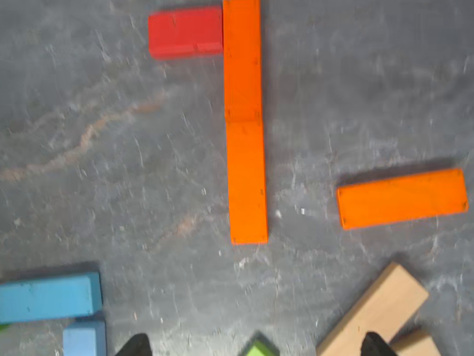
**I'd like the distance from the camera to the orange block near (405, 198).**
231 millimeters

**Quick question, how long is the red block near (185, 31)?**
60 millimeters

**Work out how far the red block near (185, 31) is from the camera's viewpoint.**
252 millimeters

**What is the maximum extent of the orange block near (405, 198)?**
91 millimeters

